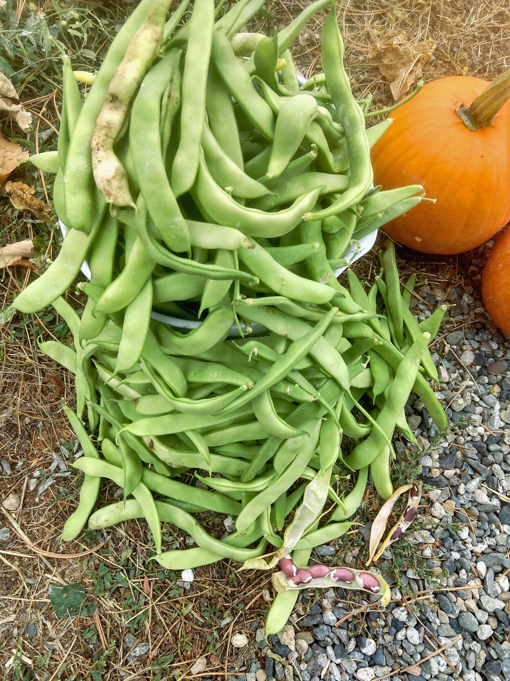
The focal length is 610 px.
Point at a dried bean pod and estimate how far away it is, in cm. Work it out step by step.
Pixel: (328, 582)
Edge pixels: (272, 580), (388, 586)
Apparent size = √((388 − 272)² + (586 − 580)²) = 116 px
Real size ≈ 12.6 cm
Distance = focal length × real size / apparent size = 610 × 12.6 / 116 = 66.3 cm
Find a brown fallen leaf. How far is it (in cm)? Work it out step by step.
Pixel: (401, 61)
Edge pixels: (386, 79), (421, 40)
Apparent size = √((421 − 386)² + (79 − 40)²) = 52 px
Real size ≈ 6.8 cm
Distance = focal length × real size / apparent size = 610 × 6.8 / 52 = 79.8 cm
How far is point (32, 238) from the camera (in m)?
0.75
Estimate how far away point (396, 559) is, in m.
0.69
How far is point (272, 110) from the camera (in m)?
0.56
